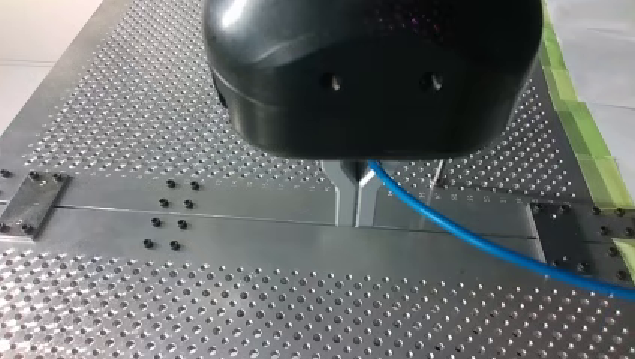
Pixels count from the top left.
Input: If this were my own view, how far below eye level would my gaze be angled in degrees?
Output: 48
